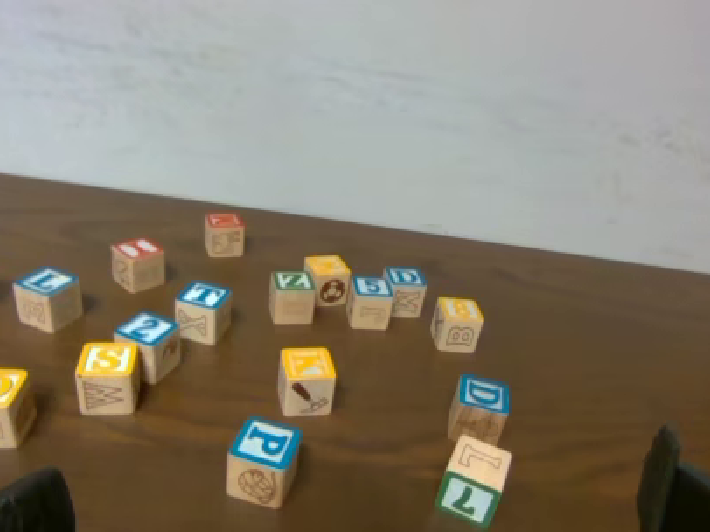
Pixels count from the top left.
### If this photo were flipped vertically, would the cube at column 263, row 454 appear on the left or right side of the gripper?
left

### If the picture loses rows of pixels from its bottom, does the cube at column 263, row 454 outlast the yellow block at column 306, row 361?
no

